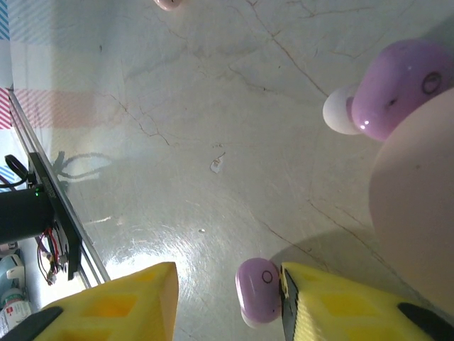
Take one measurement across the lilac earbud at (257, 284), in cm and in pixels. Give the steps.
True size ~ 2.2 cm
Opposite edges: (256, 258), (259, 324)
Size in pixels = sqrt((259 - 256)**2 + (324 - 258)**2) = 66 px
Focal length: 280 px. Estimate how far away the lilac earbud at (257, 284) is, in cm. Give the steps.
Distance from the camera = focal length * true size / size in pixels = 280 * 2.2 / 66 = 9.3 cm
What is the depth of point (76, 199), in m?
0.284
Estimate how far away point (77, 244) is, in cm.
30.1
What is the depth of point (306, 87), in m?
0.085
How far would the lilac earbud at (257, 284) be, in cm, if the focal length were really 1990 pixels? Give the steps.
Distance from the camera = focal length * true size / size in pixels = 1990 * 2.2 / 66 = 66.3 cm
